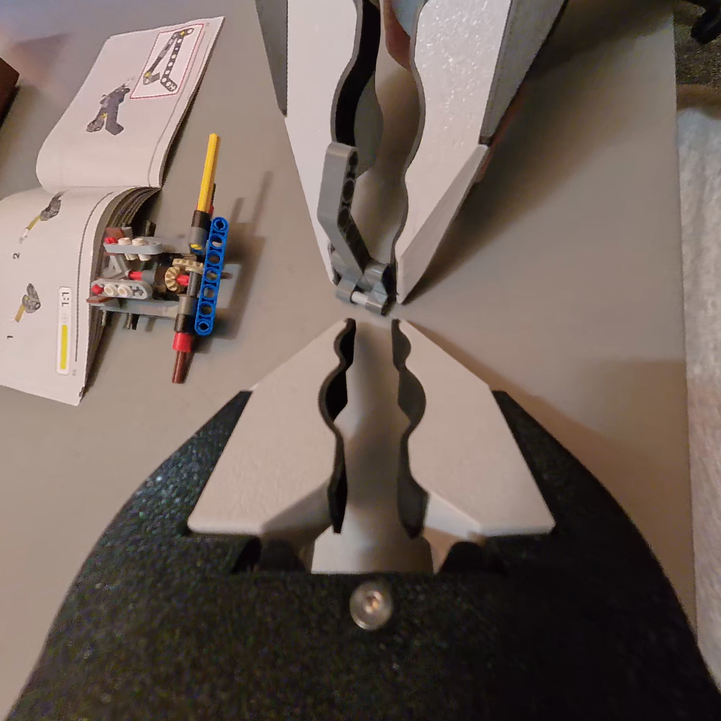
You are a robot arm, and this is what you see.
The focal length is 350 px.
The distance from the camera to pixel (553, 211) is 0.147 m.
Relative to the camera, pixel (610, 321) sits at a depth of 0.130 m.
The real-world distance between pixel (166, 468) and pixel (610, 321) is approximately 0.151 m.
From the lens, pixel (398, 290) is about 0.147 m away.
Pixel (83, 23) appears at a camera distance of 0.298 m.
